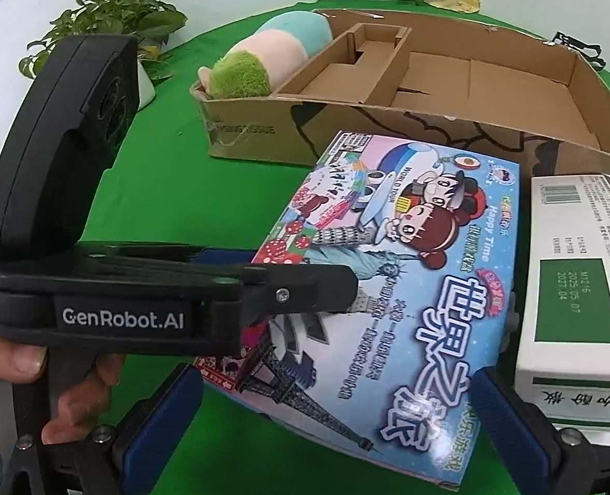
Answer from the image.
Input: If you measured from the camera, would the striped plush toy at (270, 54) or the colourful board game box at (415, 276) be closer?
Output: The colourful board game box
Input: If you measured from the camera, would point (421, 379) or point (393, 64) be closer?
Output: Point (421, 379)
Input: If you measured from the camera, would point (504, 95) or point (146, 142) be closer?
Output: Point (504, 95)
Input: If you measured from the camera, would point (487, 61) or point (301, 82) be closer?
Output: Point (301, 82)
